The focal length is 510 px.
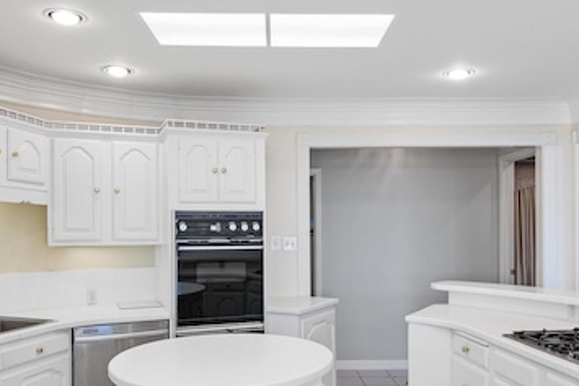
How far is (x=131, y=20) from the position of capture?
2657 millimetres

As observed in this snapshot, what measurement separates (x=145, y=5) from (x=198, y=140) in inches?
51.0

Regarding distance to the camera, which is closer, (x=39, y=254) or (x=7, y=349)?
(x=7, y=349)

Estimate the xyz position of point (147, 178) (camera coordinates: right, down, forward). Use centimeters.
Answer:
(-104, -10, 371)

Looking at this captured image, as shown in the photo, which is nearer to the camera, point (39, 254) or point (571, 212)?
point (39, 254)

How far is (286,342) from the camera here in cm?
234

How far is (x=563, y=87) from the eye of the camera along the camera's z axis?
394 centimetres

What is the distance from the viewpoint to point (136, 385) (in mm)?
1717

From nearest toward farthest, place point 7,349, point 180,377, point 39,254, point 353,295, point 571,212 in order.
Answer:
point 180,377, point 7,349, point 39,254, point 571,212, point 353,295

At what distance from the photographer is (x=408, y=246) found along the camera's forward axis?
5.26 m

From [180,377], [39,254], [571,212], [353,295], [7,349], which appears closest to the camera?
[180,377]

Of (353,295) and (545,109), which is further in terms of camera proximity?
(353,295)

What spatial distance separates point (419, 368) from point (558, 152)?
2412 mm

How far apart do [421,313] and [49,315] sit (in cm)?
245

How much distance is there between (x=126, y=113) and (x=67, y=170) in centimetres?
76

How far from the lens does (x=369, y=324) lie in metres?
5.22

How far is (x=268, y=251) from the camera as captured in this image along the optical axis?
426 centimetres

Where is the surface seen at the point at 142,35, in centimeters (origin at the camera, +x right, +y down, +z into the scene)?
(-81, -87, 286)

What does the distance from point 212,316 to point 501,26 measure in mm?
2538

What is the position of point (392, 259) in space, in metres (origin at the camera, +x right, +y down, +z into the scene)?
(1.06, 0.70, 5.25)

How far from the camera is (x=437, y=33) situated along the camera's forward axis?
288 centimetres

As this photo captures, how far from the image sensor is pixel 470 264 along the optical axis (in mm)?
5290

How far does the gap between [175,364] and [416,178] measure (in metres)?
3.86
